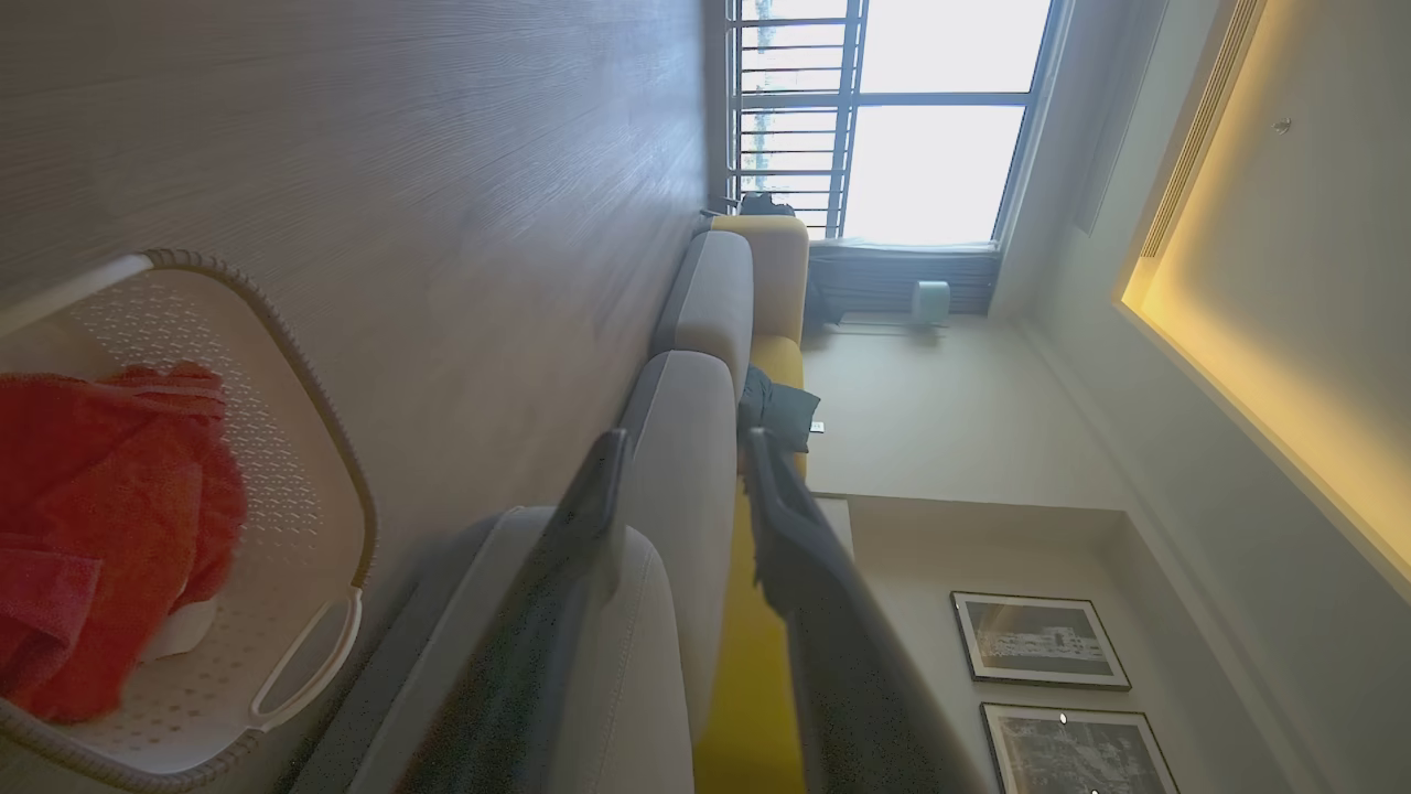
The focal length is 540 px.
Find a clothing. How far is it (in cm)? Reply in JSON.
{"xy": [98, 496], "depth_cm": 31.6}
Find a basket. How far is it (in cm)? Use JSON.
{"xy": [330, 441], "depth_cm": 41.5}
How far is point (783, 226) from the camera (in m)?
2.930
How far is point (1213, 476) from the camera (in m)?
2.435
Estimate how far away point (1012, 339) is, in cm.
382.5
